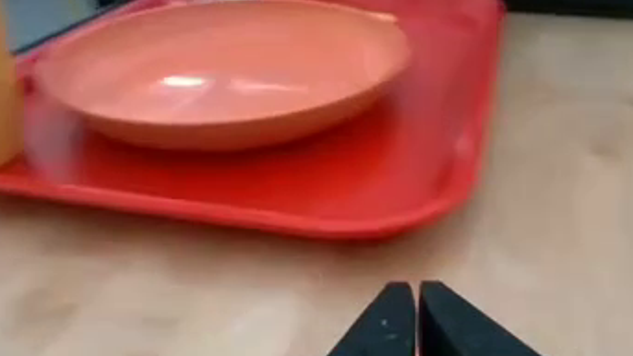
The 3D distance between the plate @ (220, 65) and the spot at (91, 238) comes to 22.8 centimeters.
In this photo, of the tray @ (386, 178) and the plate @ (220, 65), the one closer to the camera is the tray.
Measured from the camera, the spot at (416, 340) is 9.0 centimeters away.
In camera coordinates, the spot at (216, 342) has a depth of 24.7 centimeters.
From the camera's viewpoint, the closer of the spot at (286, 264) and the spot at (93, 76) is the spot at (286, 264).
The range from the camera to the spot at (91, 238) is 31.2 centimeters.
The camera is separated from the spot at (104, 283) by 28.1 centimeters.
